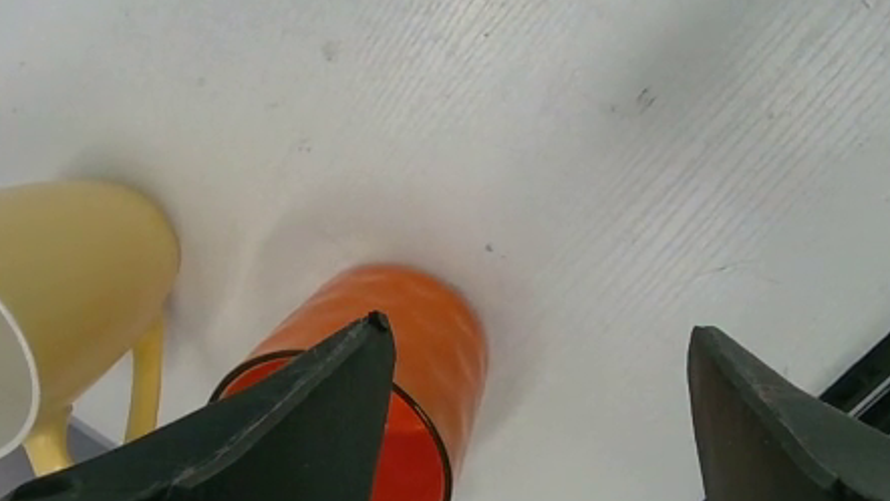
> Which object has less sideways clearance from the picture's right border, the yellow mug at pixel (49, 276) or the orange mug at pixel (441, 357)?
The orange mug.
> If you nudge a selection box from the orange mug at pixel (441, 357) to the yellow mug at pixel (49, 276) on this image using arrow keys, do you press left or right?
Left.
> Turn the image upside down: which of the orange mug at pixel (441, 357) or the yellow mug at pixel (49, 276) would now appear lower?
The yellow mug.
